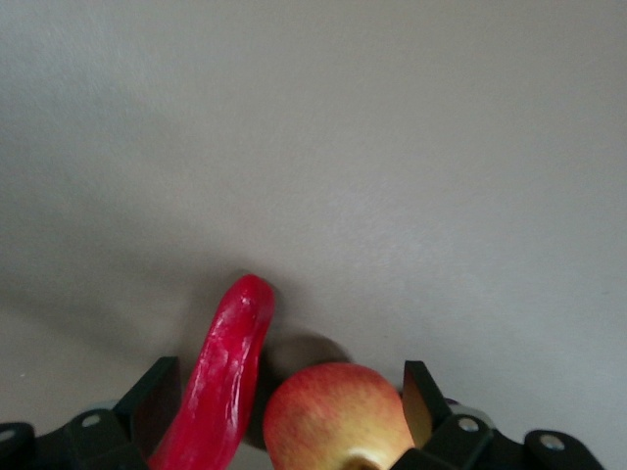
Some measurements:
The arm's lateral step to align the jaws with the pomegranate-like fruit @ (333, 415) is 18 millimeters right.
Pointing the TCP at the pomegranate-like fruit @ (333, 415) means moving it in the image down.
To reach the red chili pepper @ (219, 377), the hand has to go left.
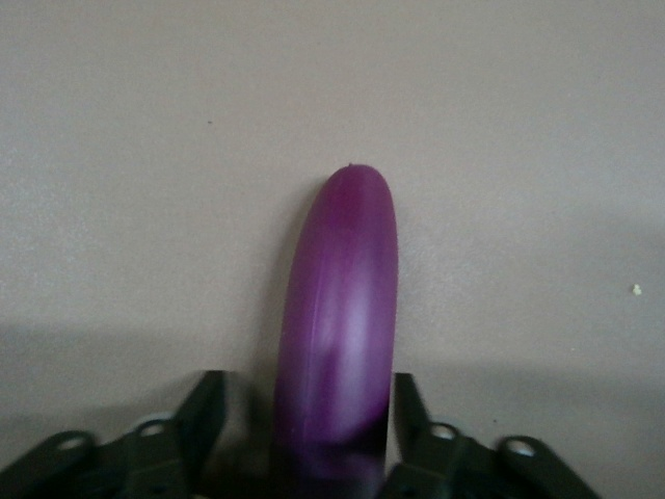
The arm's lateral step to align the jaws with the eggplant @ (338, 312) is 11 millimeters right.
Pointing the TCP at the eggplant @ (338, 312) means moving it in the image up.
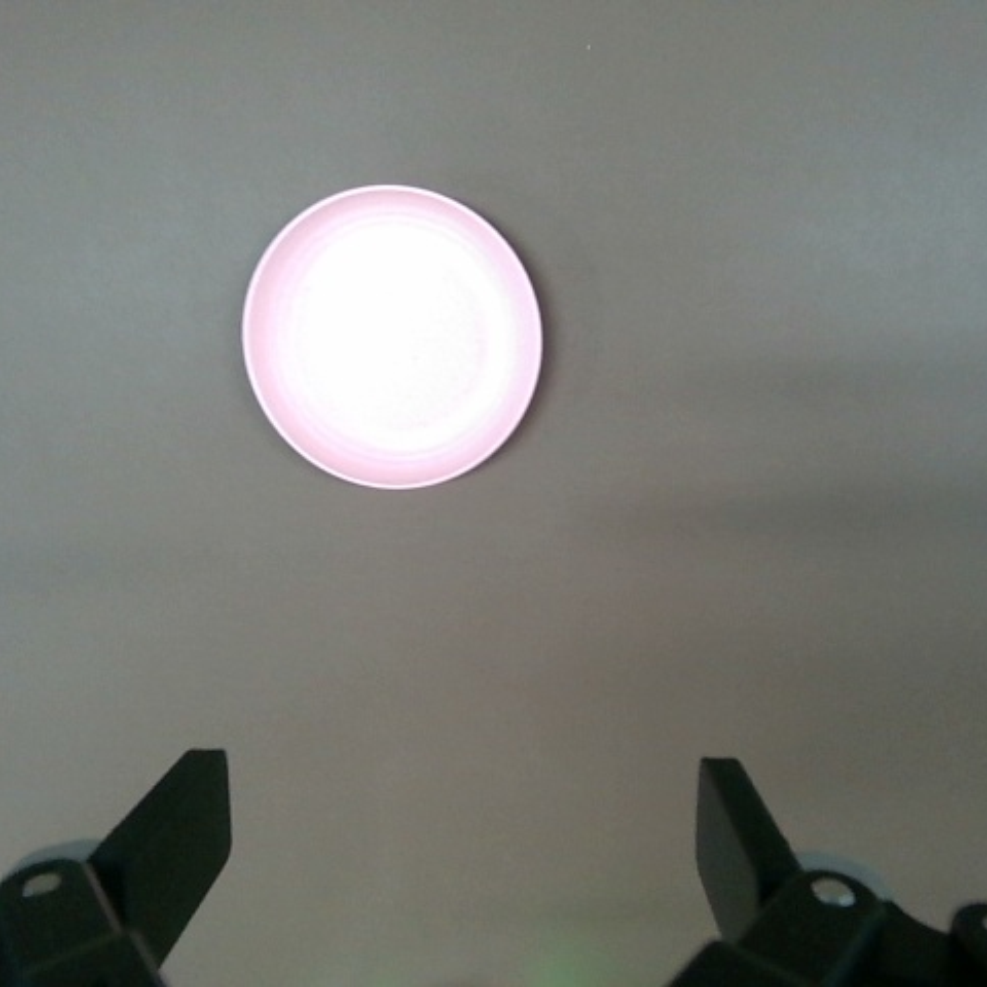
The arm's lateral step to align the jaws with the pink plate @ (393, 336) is 73 millimeters left.
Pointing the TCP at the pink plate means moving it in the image up.
